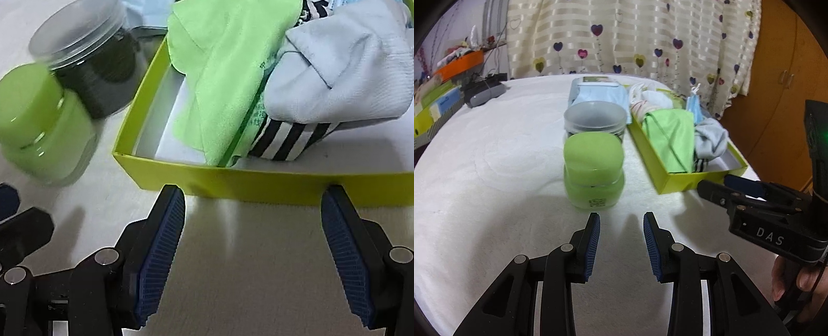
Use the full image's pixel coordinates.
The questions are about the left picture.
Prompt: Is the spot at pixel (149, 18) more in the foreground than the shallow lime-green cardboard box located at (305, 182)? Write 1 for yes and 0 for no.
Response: 0

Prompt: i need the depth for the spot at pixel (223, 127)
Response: 14.7 cm

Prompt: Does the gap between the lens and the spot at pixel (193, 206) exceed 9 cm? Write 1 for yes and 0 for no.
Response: 1

